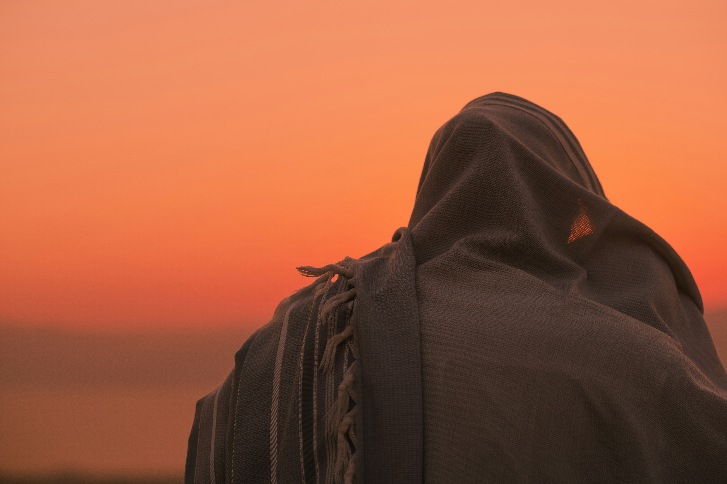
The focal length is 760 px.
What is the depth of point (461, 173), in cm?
111.4
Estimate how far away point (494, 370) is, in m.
0.847
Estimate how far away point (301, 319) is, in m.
0.961
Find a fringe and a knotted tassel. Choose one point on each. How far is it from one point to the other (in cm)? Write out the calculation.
Fringe: at (333, 349), depth ≈ 90.3 cm
Knotted tassel: at (341, 400), depth ≈ 86.5 cm
Offset across the image ≈ 5.5 cm
Depth offset = 90.3 - 86.5 = 3.8 cm
Total distance = √(offset across the image² + depth offset²) = √(5.5² + 3.8²) = 6.7 cm
